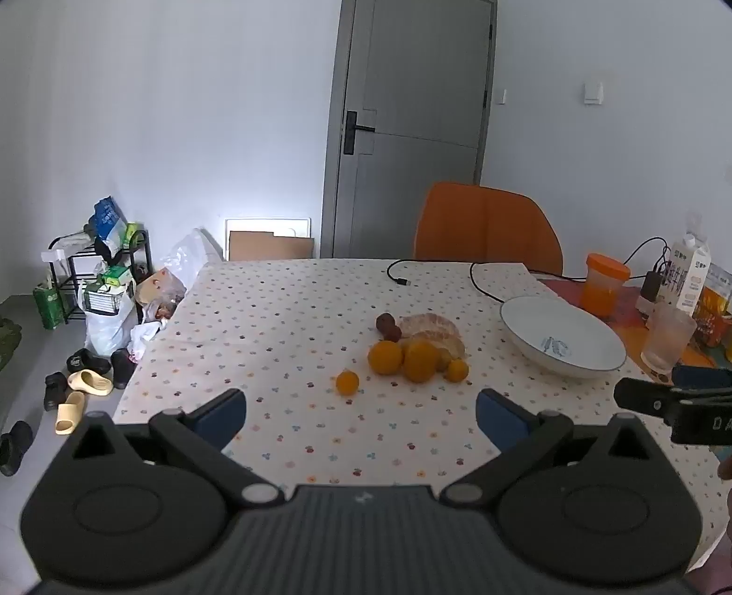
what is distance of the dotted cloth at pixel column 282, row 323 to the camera 1.5 feet.
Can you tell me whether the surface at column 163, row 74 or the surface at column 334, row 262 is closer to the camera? The surface at column 334, row 262.
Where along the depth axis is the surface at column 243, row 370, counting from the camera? 1.2 feet.
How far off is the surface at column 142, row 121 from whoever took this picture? 4.6 feet.
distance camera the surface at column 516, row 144 4.9 feet.
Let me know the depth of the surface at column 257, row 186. 5.6 feet.
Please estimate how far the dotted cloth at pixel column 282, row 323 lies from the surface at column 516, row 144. 5.2 feet.
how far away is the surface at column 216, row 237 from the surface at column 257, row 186 1.2 feet.
